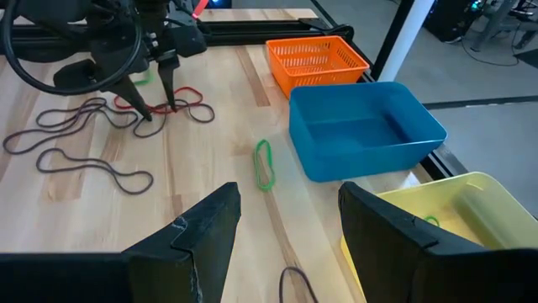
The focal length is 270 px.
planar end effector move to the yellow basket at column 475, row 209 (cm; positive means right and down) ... +23.7, +12.5
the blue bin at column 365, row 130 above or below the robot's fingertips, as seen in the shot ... above
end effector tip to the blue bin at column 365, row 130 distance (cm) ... 35.6
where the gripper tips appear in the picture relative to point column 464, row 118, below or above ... below
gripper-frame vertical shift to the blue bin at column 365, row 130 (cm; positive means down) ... +6.9
